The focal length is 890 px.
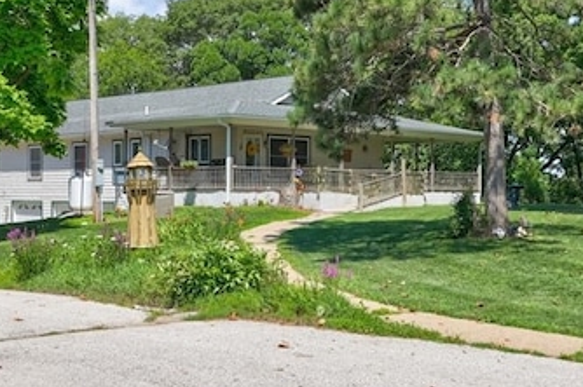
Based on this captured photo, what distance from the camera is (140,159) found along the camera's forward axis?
53.1ft

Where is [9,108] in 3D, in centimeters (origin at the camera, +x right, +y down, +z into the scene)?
(-693, -209, 2232)

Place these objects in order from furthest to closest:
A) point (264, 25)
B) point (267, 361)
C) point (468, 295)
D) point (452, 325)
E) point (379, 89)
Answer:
1. point (264, 25)
2. point (379, 89)
3. point (468, 295)
4. point (452, 325)
5. point (267, 361)

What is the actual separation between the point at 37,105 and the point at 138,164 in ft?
33.0

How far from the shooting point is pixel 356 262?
1574 cm

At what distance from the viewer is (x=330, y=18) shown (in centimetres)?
1529

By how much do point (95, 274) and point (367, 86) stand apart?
676 cm

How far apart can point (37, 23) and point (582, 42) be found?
1507cm

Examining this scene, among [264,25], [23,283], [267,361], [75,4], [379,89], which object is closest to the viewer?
[267,361]

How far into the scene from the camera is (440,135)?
33684 millimetres

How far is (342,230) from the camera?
840 inches

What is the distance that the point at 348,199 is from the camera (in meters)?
30.1

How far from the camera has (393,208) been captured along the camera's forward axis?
28.3 m

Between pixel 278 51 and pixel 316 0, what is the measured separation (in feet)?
149

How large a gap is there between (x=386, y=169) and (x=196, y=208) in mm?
9288

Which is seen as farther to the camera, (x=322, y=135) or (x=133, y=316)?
(x=322, y=135)

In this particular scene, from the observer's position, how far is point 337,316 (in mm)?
10256

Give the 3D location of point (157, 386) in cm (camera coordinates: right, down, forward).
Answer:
(-102, 148, 690)

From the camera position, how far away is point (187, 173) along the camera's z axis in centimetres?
3014

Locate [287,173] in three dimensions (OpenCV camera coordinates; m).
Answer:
(-0.14, -0.69, 30.44)

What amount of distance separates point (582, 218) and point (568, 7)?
764 centimetres

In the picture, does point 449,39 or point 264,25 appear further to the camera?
point 264,25
